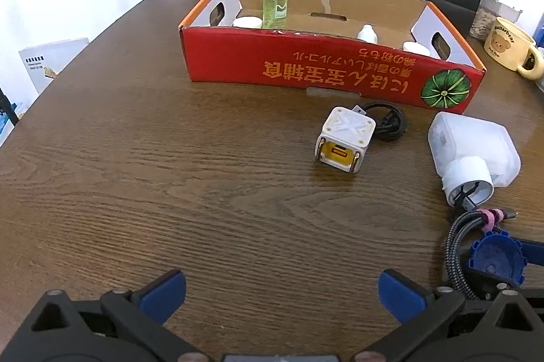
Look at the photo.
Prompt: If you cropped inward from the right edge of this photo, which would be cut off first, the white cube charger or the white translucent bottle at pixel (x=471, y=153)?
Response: the white translucent bottle

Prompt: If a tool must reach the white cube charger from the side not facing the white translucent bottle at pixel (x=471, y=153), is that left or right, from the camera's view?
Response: left

